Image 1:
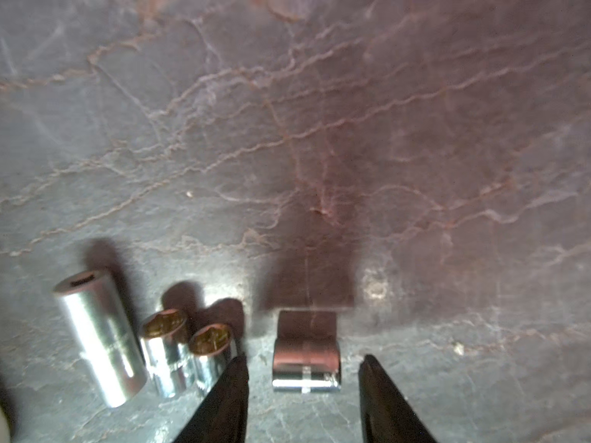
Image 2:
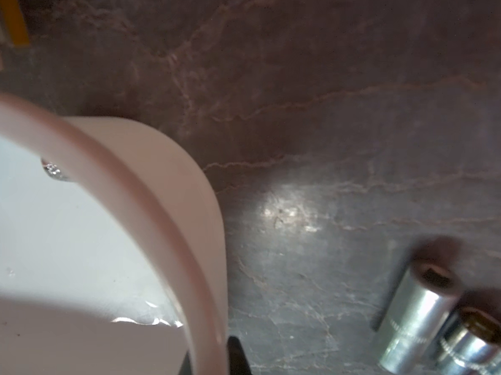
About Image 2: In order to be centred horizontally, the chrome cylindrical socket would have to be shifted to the left.
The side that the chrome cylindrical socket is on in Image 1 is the left.
